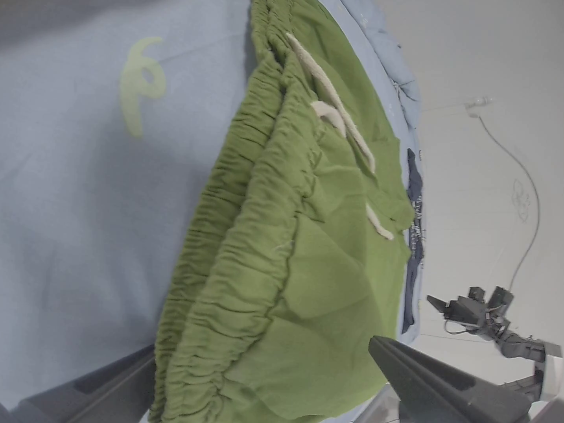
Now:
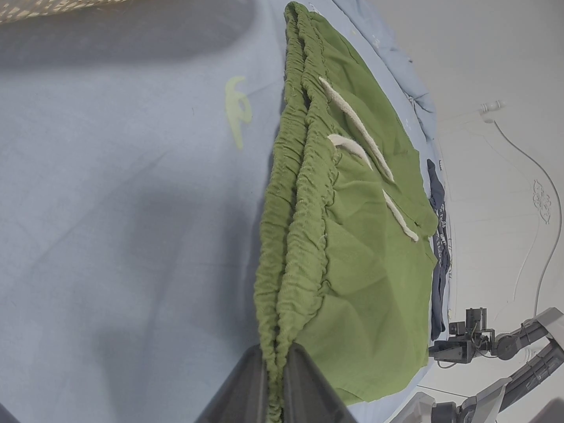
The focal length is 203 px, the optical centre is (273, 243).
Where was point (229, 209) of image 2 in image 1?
[116, 227]
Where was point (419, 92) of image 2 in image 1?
[405, 79]
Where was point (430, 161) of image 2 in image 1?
[410, 151]
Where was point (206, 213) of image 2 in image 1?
[82, 237]
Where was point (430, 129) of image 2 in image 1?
[413, 118]
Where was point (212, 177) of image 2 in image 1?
[90, 184]
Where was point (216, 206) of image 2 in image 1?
[96, 225]
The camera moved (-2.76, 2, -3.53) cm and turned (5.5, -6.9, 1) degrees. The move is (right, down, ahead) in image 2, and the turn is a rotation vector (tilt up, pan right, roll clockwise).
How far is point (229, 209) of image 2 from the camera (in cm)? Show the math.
Match in image 1: (116, 227)
Lens distortion: too large to triangulate
Estimated depth: about 10.7 cm
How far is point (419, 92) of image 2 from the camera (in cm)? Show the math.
Match in image 1: (405, 79)
Lens distortion: too large to triangulate
Estimated depth: about 61.0 cm
